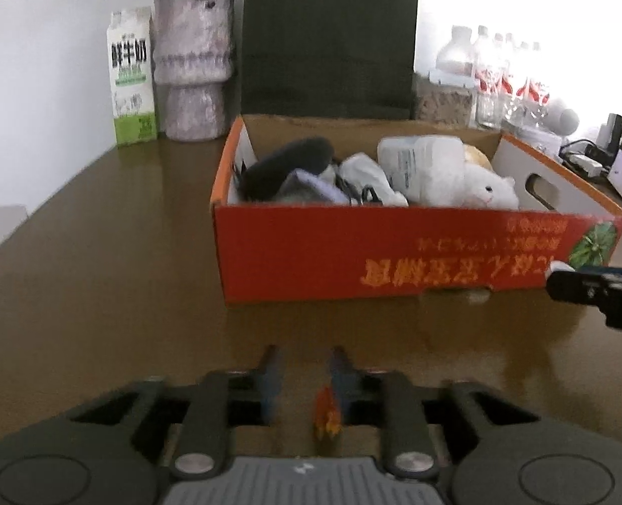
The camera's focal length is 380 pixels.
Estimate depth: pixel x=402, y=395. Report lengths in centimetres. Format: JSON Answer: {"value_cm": 8.4}
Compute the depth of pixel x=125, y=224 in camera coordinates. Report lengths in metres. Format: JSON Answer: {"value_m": 0.327}
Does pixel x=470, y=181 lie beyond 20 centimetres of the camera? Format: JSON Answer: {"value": true}
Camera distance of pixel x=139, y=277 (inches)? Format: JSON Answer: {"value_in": 10.2}
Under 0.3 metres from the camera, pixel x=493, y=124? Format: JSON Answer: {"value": false}
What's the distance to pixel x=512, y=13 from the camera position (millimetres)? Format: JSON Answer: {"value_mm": 531}
